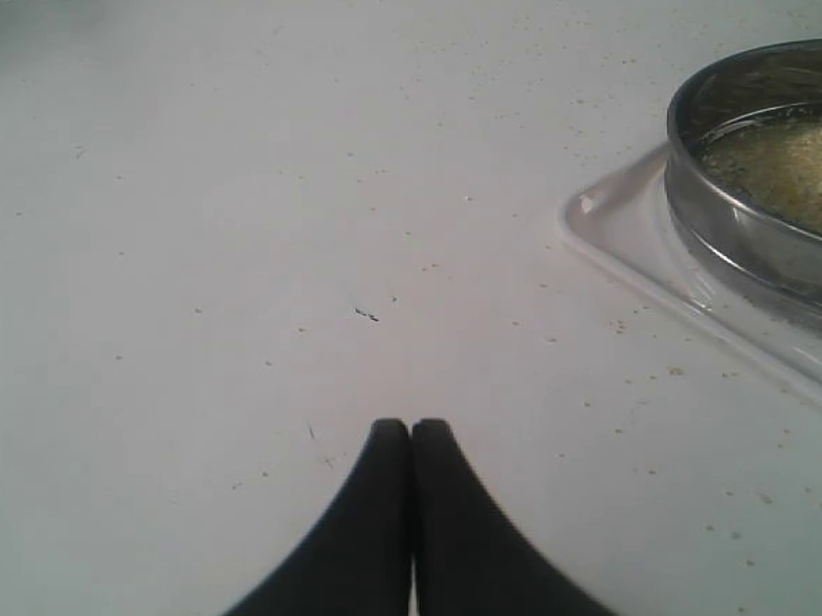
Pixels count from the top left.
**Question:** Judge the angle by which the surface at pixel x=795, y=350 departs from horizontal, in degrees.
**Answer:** 2°

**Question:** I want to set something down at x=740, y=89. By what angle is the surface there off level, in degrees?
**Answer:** 83°

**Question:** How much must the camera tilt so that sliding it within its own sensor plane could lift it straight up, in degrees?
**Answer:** 45°

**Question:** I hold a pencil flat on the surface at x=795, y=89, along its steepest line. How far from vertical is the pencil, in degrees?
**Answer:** 16°

